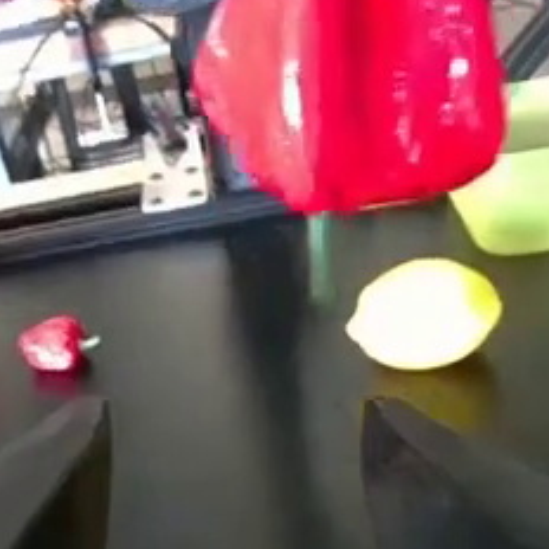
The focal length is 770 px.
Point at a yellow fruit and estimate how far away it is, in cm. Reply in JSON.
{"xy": [424, 318], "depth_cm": 35.8}
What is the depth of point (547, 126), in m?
0.525
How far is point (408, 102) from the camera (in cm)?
7.5
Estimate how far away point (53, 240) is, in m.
0.582
